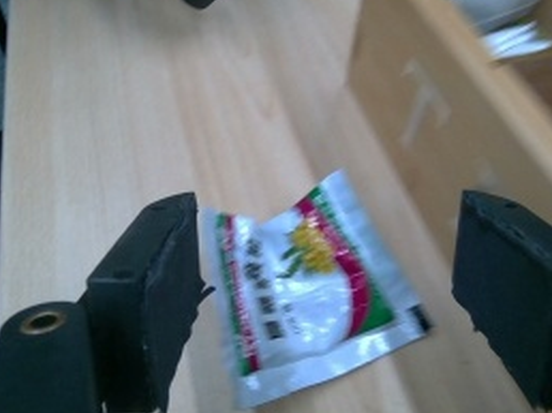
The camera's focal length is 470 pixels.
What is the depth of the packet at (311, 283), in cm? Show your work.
Physical size: about 6.8 cm
Opposite edges: (220, 311), (395, 259)
Size in the image = sqrt((395 - 220)^2 + (311 - 259)^2) = 183 px
Depth = focal length * physical size / size in the image = 470 * 6.8 / 183 = 17.5 cm
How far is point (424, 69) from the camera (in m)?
0.173
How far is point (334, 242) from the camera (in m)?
0.177
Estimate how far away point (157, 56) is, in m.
0.256
